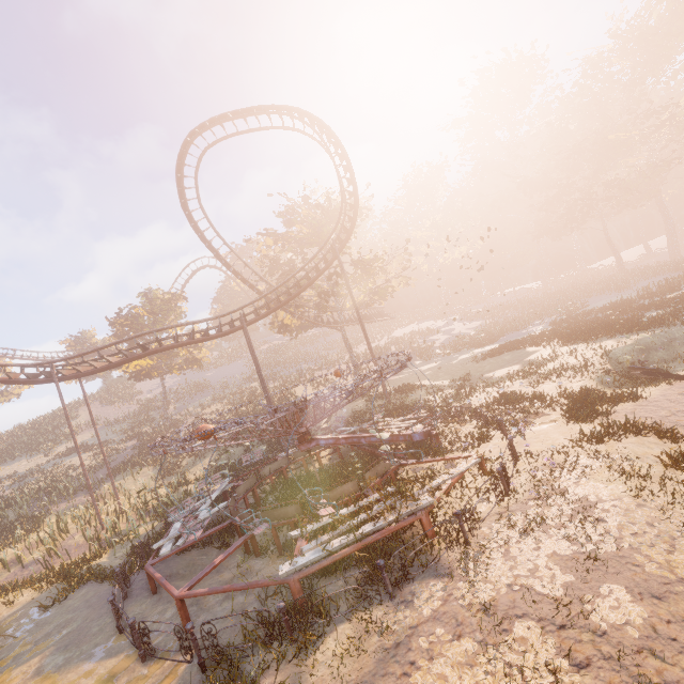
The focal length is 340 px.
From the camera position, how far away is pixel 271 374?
50.0 meters

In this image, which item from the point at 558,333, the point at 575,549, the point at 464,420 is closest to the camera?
the point at 575,549

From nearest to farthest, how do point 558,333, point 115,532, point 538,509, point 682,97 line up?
point 538,509 < point 115,532 < point 558,333 < point 682,97

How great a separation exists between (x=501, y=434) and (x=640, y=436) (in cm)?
408

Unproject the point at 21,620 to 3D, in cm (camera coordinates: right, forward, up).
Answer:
(-1076, 1150, -936)

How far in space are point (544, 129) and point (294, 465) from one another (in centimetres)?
7101

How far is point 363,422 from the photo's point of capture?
19.6m

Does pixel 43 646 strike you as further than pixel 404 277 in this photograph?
No

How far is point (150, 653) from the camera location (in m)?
7.42

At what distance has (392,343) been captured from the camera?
1976 inches

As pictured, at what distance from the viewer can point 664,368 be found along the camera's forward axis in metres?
14.5

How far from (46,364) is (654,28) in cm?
7701

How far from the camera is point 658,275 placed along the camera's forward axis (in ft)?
142

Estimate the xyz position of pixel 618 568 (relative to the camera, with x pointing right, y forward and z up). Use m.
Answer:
(4.47, 5.54, -3.66)

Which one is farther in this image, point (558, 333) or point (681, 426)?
point (558, 333)

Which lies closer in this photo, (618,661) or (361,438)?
(618,661)

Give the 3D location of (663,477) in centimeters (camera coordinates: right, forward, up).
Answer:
(718, 764, -302)

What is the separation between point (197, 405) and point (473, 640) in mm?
46251

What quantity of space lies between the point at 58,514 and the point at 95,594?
16616 millimetres

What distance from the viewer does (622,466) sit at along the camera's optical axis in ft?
26.9

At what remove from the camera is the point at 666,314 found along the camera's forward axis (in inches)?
733

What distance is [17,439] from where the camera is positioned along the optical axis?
47656 millimetres

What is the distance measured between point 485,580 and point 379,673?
238cm
